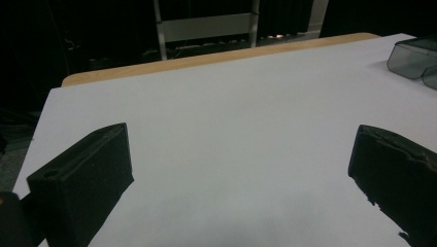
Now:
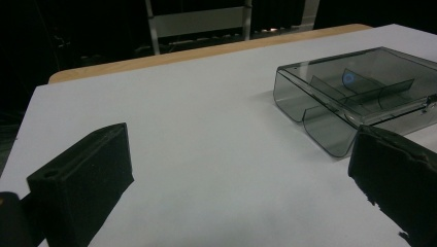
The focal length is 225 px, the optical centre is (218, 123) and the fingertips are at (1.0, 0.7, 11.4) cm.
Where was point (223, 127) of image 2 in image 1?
[231, 132]
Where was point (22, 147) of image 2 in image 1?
[37, 148]
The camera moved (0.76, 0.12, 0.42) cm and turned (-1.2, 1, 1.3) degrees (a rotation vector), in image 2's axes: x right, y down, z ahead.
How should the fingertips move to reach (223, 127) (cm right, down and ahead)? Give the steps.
In image 1: (231, 132)
Lens distortion: small
Corrected for the turn = (231, 132) rotated by (1.2, -1, -1.3) degrees = (227, 127)
Shift in x = 227 - 223 = 4 px, too small to triangulate
Estimated depth ≈ 25.9 cm
Right of the camera = (x - centre x) × depth / focal length = (223 - 218) × 25.9 / 225 = 0.6 cm
Down from the camera = (y - centre y) × depth / focal length = (127 - 123) × 25.9 / 225 = 0.5 cm
Offset = (right, down, depth) - fingertips = (0.6, 0.5, 25.9) - (1.0, 0.7, 11.4) = (-0.4, -0.2, 14.5) cm
If I closed now, would that point be between the fingertips? no
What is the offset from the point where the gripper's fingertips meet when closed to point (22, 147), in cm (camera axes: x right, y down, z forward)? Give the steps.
In image 1: (37, 148)
Lens distortion: small
Corrected for the turn = (37, 148) rotated by (1.2, -1, -1.3) degrees = (31, 148)
Shift in x = 31 - 22 = 9 px, too small to triangulate
Estimated depth ≈ 23.6 cm
Right of the camera ≈ -20.9 cm
Down from the camera ≈ 2.5 cm
Offset = (right, down, depth) - fingertips = (-20.9, 2.5, 23.6) - (1.0, 0.7, 11.4) = (-21.9, 1.8, 12.2) cm
If I closed now, would that point be between the fingertips? no
